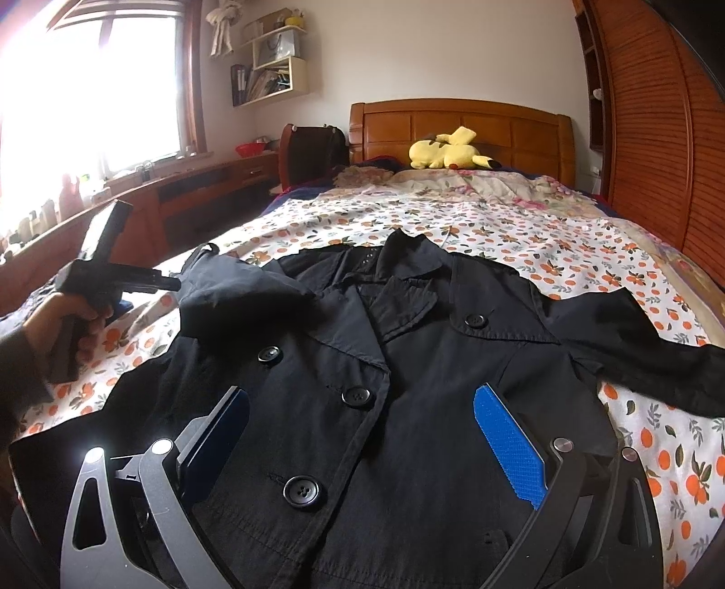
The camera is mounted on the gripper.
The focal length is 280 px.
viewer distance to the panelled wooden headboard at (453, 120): 138 centimeters
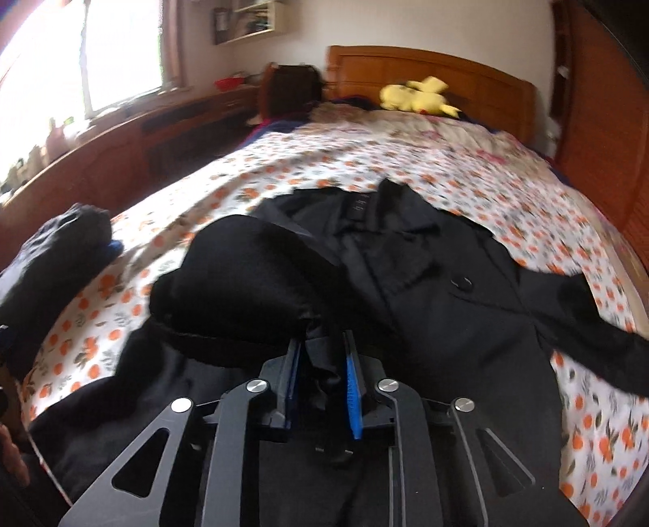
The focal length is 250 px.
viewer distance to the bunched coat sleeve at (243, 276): 12 centimeters
